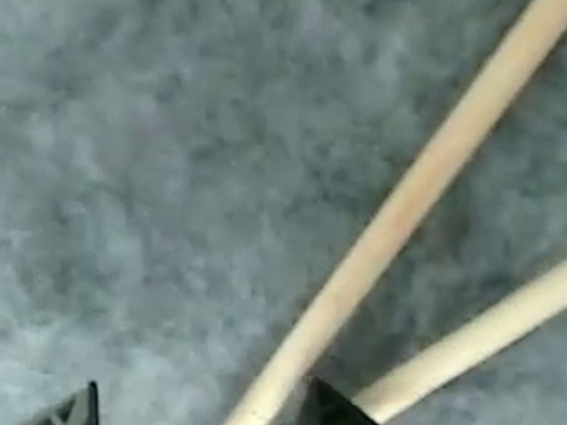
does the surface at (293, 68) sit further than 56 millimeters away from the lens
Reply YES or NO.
YES

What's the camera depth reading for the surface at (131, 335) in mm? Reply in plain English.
The camera is 136 millimeters from the surface at (131, 335).

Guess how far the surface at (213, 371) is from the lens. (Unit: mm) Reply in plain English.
140 millimeters from the camera.

